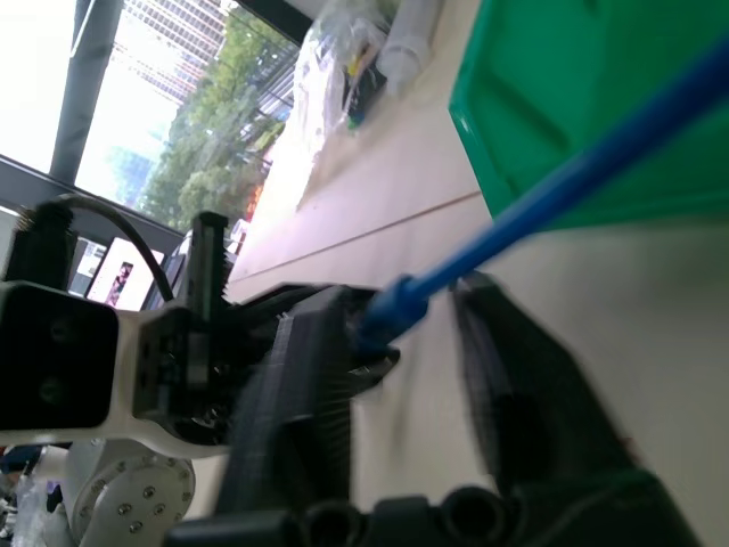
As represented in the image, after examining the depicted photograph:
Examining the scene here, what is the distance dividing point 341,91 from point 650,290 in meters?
0.345

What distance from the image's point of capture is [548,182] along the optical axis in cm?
7.3

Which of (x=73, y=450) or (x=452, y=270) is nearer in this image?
(x=452, y=270)

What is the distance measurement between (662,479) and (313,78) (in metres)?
0.453

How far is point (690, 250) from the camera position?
0.161 m

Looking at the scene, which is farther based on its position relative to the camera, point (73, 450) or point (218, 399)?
point (73, 450)

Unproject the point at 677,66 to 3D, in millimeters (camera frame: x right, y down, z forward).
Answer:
(124, -80, 173)

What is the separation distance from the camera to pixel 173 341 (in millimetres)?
149

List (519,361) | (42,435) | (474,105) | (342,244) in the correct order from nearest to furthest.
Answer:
(519,361) → (42,435) → (474,105) → (342,244)

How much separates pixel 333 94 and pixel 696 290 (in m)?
0.361

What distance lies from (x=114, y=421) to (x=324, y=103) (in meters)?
0.374

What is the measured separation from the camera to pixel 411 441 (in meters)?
0.218

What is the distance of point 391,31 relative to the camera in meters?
0.395

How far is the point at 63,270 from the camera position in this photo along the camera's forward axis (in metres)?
0.148

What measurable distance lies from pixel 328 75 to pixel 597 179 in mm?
408

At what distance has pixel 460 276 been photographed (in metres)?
0.084

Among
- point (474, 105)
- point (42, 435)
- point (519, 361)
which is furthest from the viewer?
point (474, 105)

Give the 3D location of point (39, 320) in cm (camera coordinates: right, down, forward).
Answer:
(-9.3, 1.4, 13.0)

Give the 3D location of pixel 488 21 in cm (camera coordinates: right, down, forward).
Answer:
(5.4, -10.6, 18.8)

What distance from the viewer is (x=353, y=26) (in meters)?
0.441

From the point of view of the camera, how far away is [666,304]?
161mm

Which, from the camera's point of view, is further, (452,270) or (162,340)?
(162,340)

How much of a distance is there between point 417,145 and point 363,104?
0.122 meters
